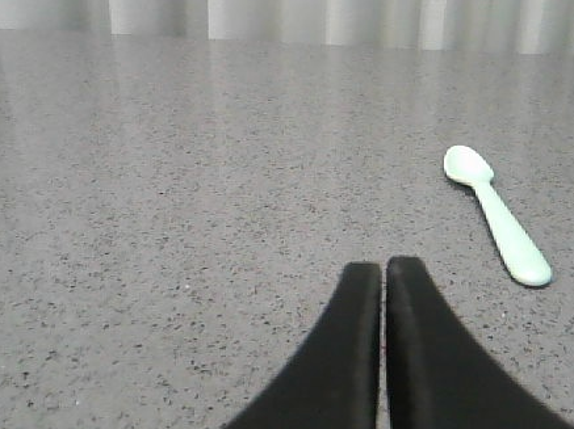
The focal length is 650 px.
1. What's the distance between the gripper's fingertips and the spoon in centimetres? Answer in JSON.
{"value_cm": 32.9}
